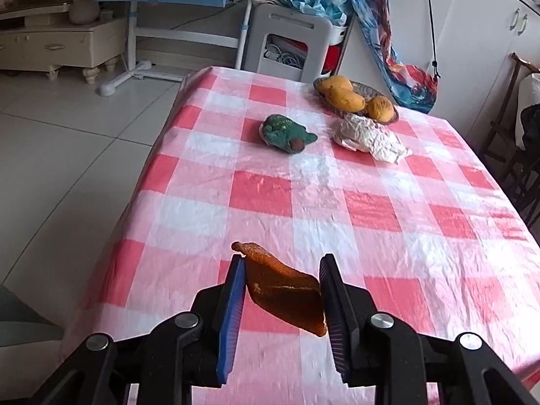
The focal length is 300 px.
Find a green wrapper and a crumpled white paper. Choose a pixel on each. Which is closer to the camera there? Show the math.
Green wrapper: pixel (286, 131), depth ≈ 32.6 cm
Crumpled white paper: pixel (367, 131), depth ≈ 36.3 cm
Compare the depths: 32.6 < 36.3
Closer to the camera: green wrapper
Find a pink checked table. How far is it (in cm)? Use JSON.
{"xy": [379, 212], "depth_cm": 29.4}
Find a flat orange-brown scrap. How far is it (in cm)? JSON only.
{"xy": [286, 298], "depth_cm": 11.3}
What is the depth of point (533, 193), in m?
1.03
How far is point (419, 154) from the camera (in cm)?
41.5
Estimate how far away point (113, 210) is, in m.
0.74
